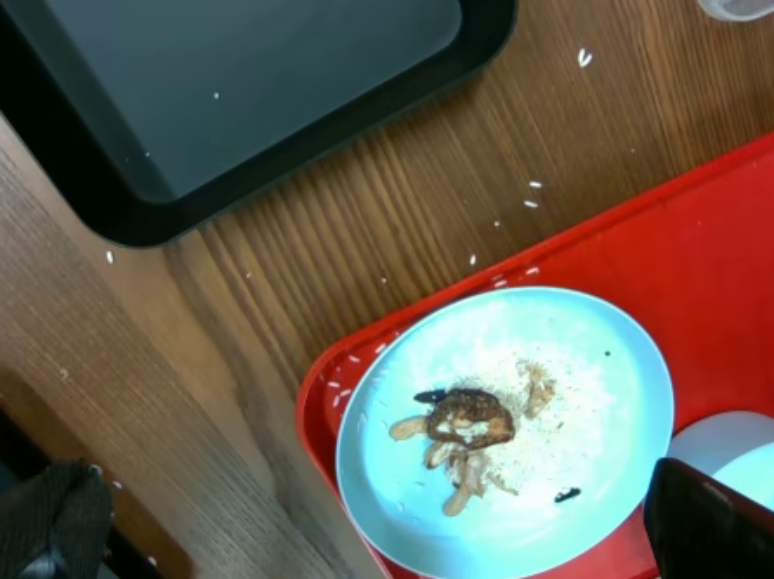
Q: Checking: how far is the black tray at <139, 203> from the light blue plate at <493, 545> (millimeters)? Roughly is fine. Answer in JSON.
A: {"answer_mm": 273}
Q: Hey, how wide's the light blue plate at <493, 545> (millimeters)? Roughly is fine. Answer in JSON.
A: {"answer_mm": 183}
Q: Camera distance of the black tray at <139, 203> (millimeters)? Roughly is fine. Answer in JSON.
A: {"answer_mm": 250}
